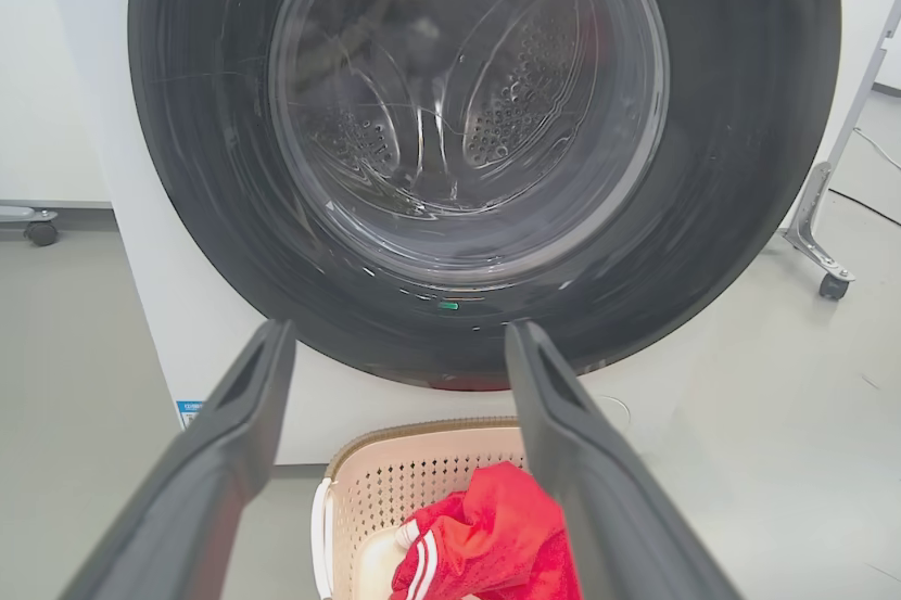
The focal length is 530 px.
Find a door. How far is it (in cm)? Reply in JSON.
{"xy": [204, 85], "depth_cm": 37.9}
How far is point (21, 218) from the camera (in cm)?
103.4
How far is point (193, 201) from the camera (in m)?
0.416
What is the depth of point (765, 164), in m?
0.352
